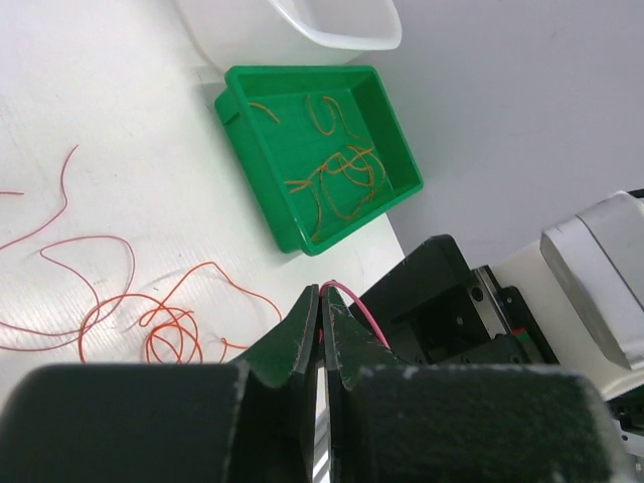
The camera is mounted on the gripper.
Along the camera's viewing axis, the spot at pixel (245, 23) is 455 mm out.
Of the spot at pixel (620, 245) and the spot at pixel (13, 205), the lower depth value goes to the spot at pixel (620, 245).
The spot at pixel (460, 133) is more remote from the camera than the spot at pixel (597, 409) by 668 mm.
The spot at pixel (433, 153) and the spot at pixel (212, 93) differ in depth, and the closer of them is the spot at pixel (212, 93).
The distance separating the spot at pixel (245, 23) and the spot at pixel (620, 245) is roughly 461 mm.
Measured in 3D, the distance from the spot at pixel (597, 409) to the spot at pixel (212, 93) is 557 mm.
